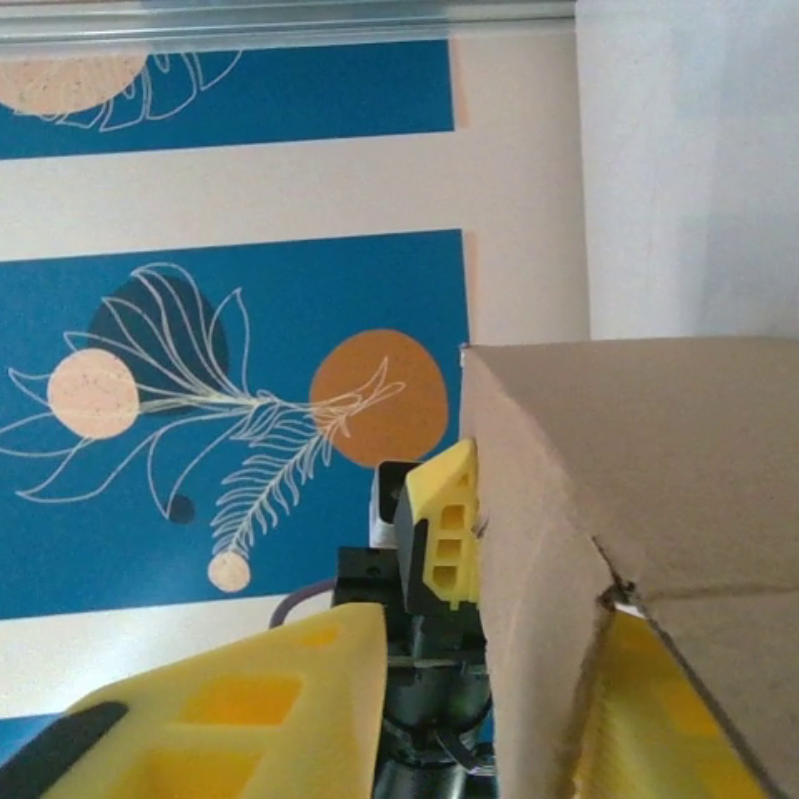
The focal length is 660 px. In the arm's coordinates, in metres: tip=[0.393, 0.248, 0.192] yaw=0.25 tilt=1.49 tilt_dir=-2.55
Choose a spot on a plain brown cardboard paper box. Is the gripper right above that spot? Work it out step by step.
Plain brown cardboard paper box: at (791, 498)
Spot straight below the gripper: right of the picture
Gap right in the picture: about -0.008 m
Gap up in the picture: about 0.017 m
Picture right, in the arm's axes = (cos(yaw), sin(yaw)) = (cos(0.25), sin(0.25)) = (0.969, 0.247)
Picture up, in the arm's axes = (-sin(yaw), cos(yaw)) = (-0.247, 0.969)
Move = gap right * picture right + gap up * picture up = -0.008 * (0.969, 0.247) + 0.017 * (-0.247, 0.969) = (-0.012, 0.014) m
Goal = tip + move = (0.393, 0.248) + (-0.012, 0.014) = (0.381, 0.262) m
Length of the move = sqrt((-0.012)^2 + 0.014^2) = 0.018 m
Lined up (within 0.02 m)? 0.018 < 0.02, so yes
